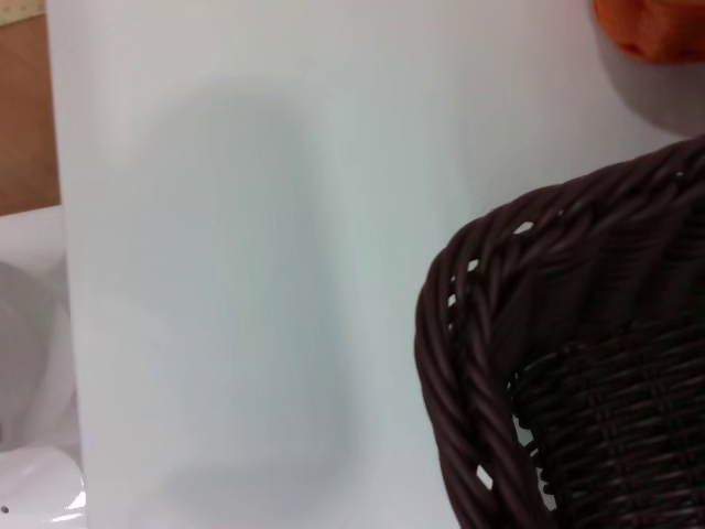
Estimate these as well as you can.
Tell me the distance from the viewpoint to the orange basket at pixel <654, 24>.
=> The orange basket at pixel <654, 24> sits about 0.218 m away.
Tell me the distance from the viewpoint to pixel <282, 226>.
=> Pixel <282, 226> sits about 0.273 m away.
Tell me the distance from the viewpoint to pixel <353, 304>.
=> Pixel <353, 304> sits about 0.264 m away.
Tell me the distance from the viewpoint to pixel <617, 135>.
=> Pixel <617, 135> sits about 0.261 m away.
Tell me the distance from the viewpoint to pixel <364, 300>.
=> Pixel <364, 300> sits about 0.263 m away.
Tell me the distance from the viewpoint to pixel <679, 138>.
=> Pixel <679, 138> sits about 0.259 m away.
